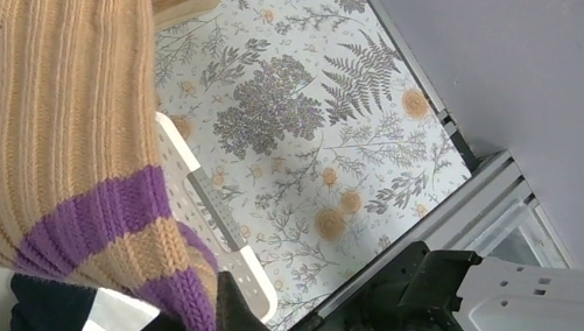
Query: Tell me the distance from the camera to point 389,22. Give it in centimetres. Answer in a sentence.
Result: That's 71.3cm.
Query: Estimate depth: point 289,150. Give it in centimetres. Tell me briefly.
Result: 58.4cm from the camera.
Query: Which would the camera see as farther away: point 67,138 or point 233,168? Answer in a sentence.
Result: Point 233,168 lies farther out.
